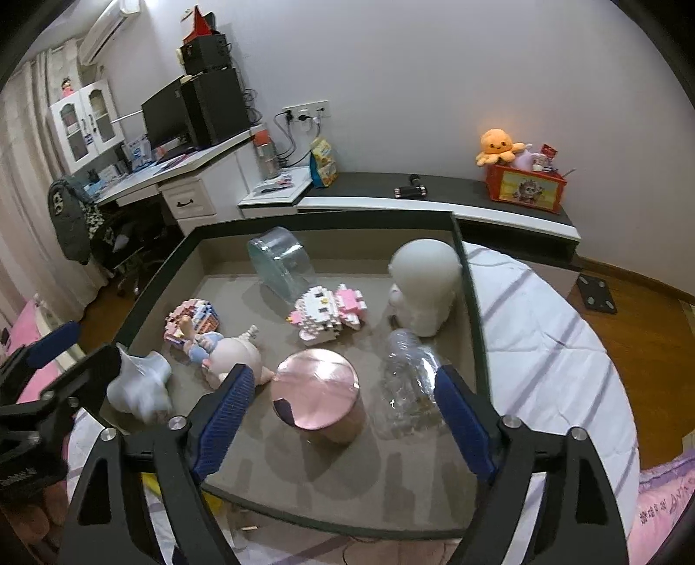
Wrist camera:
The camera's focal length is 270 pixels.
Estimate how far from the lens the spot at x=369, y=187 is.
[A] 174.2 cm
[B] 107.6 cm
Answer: [B] 107.6 cm
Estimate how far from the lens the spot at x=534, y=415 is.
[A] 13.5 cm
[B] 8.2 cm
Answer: [A] 13.5 cm
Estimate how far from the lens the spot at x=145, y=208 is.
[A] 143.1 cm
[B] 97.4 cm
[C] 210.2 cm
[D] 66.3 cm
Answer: [A] 143.1 cm
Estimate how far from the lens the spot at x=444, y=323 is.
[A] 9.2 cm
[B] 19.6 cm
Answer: [B] 19.6 cm
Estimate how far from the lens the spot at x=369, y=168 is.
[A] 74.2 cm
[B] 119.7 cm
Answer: [B] 119.7 cm
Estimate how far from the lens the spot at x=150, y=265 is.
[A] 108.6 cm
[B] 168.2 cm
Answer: [B] 168.2 cm
